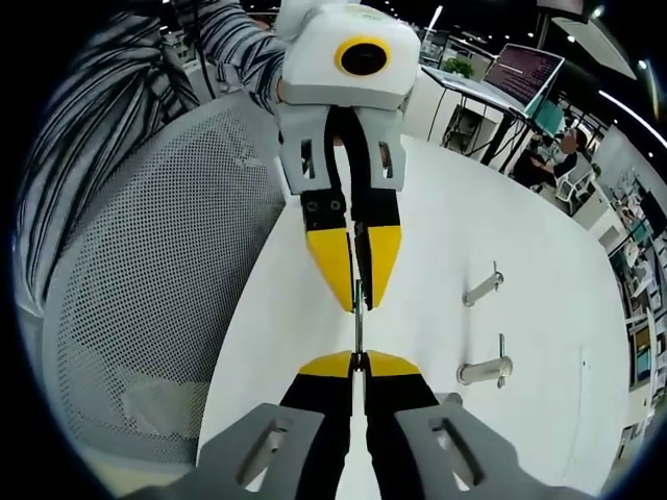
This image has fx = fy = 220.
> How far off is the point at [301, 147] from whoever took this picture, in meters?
That's 0.113 m.
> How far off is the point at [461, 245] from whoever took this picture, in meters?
That's 0.288 m.
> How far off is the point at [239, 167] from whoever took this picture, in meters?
That's 0.226 m.
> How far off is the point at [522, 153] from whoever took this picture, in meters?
That's 1.443 m.
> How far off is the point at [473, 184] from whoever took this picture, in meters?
That's 0.385 m.
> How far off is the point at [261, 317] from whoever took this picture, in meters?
That's 0.201 m.
